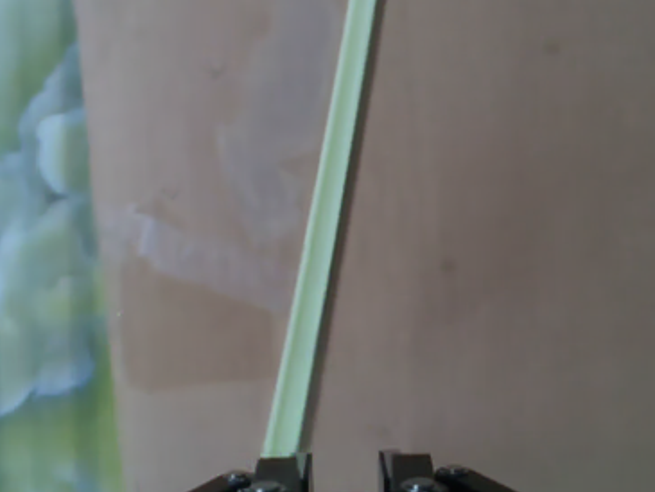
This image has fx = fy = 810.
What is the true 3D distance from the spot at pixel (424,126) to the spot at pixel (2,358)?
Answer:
The Euclidean distance from the spot at pixel (424,126) to the spot at pixel (2,358) measures 19.1 cm.
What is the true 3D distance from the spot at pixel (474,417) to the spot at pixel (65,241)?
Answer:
The Euclidean distance from the spot at pixel (474,417) to the spot at pixel (65,241) measures 17.5 cm.
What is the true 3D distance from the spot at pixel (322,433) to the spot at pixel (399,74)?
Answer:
The Euclidean distance from the spot at pixel (322,433) to the spot at pixel (399,74) measures 14.3 cm.
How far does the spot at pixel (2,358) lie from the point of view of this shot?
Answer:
From the look of it, the spot at pixel (2,358) is 33.1 cm from the camera.
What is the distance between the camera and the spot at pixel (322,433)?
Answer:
The distance from the camera to the spot at pixel (322,433) is 31.7 cm.
